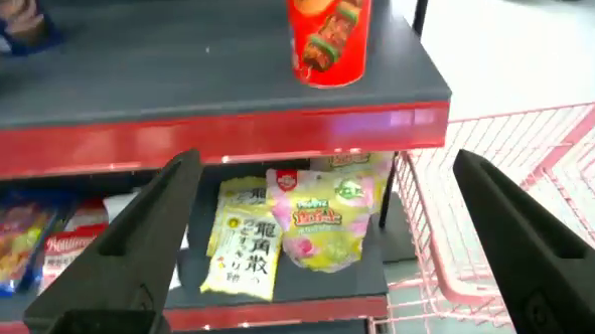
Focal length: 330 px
| pixel <157, 40> z-depth | 0.38m |
| measured depth of pixel <500, 12> | 2.35m |
| depth to pixel <593, 92> | 1.76m |
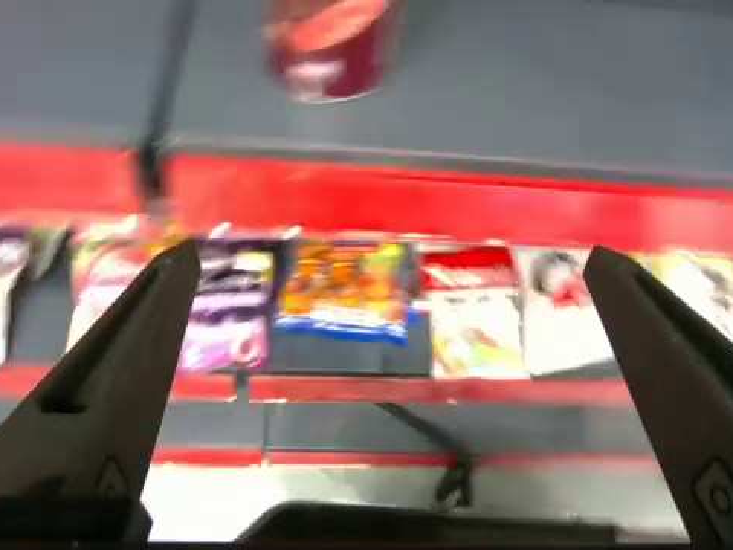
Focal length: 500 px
| the snack packs seen at <351, 291> z-depth | 0.60m |
| measured depth of pixel <713, 150> | 0.27m |
| depth to pixel <213, 495> | 0.90m |
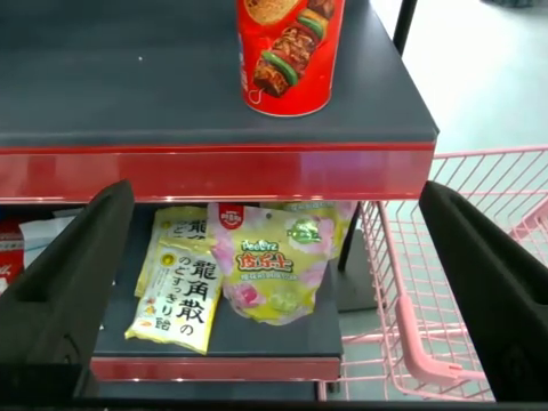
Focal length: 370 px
| pixel <192, 223> z-depth | 0.70m |
| measured depth of pixel <290, 126> | 0.25m |
| depth to pixel <65, 330> | 0.08m |
